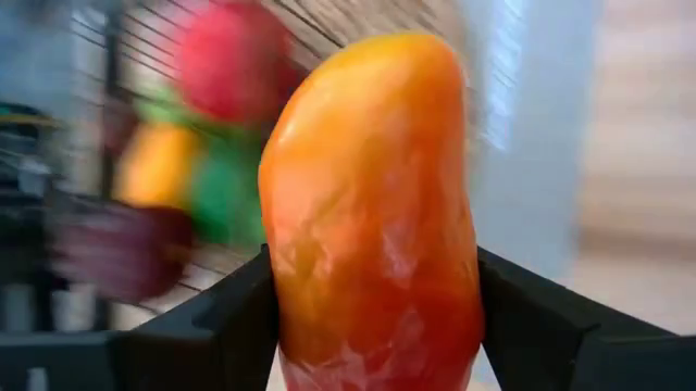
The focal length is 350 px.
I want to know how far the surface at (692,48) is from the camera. 6.8 inches.
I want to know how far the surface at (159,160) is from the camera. 10.0 inches.
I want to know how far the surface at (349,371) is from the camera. 3.3 inches.
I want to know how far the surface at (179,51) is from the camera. 7.6 inches.
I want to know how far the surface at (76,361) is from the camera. 1.4 inches.
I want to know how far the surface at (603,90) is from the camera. 7.6 inches.
